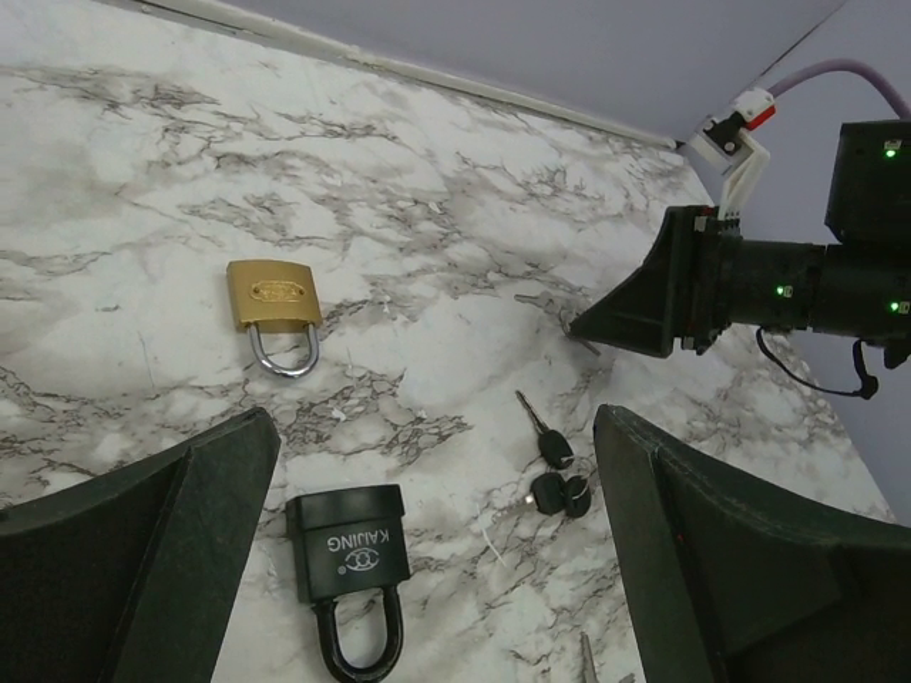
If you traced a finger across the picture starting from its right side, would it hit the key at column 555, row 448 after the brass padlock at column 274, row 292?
no
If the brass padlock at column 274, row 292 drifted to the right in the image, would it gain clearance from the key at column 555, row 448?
no
